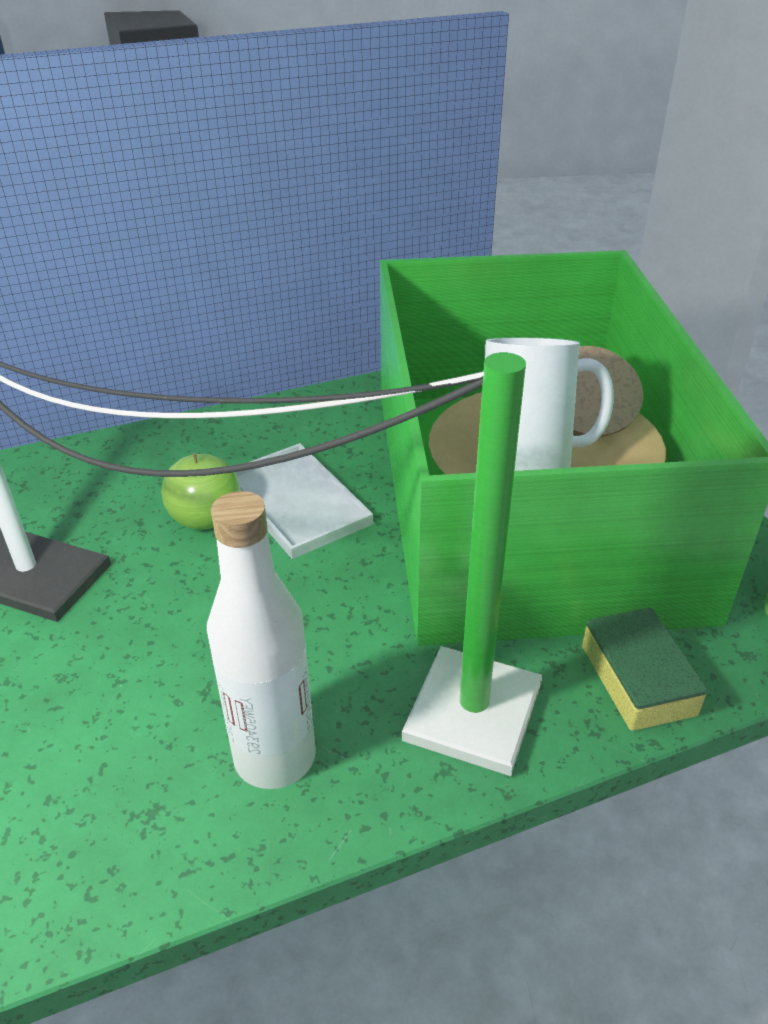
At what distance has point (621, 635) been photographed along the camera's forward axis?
2.216ft

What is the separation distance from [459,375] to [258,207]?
0.35 m

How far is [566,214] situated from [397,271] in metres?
2.42

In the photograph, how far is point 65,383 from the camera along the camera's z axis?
0.60 meters

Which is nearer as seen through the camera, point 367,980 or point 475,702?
point 475,702

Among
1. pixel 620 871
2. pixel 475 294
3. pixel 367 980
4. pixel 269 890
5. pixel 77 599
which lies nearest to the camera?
pixel 269 890

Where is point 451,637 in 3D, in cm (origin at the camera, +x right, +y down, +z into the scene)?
(5.5, 10.3, 70.8)

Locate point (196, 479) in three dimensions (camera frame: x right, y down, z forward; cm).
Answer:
(-17.0, -3.0, 78.5)

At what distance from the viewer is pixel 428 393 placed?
3.267 feet

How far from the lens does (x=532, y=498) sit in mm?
621

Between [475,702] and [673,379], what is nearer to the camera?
[475,702]

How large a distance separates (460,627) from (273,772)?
0.635ft

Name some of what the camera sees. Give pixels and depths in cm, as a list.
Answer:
- bottle (258, 651): 52.0 cm

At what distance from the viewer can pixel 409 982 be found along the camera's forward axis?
1.08 meters

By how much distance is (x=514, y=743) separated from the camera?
2.030ft

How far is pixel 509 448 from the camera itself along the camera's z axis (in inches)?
19.29

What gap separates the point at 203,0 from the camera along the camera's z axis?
2.92 metres

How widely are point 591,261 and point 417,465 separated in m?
0.41
